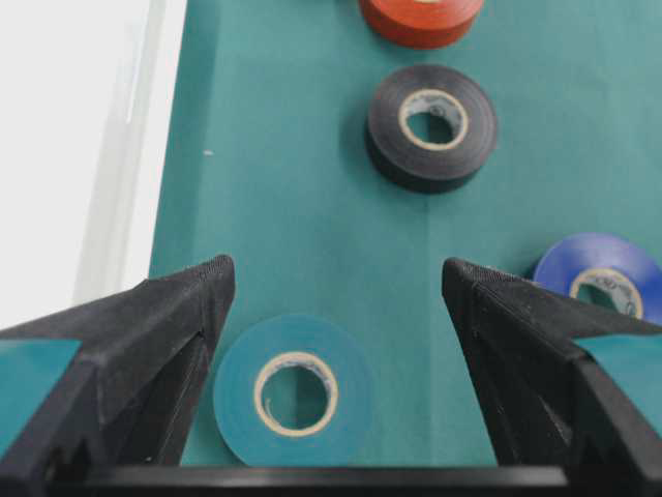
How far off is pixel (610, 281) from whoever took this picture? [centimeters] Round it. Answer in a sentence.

From the lens, pixel (610, 281) is about 33 centimeters away.

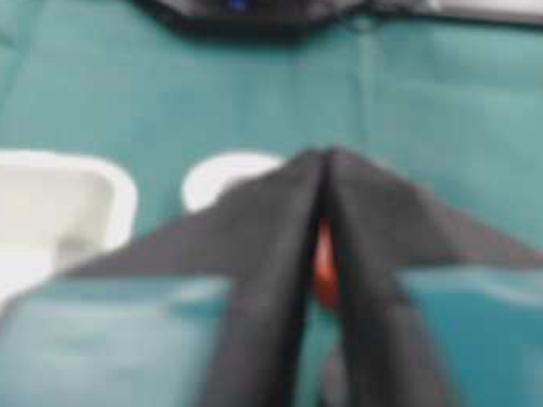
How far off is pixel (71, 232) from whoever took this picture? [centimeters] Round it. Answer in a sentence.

From the lens, pixel (71, 232) is about 56 centimeters away.

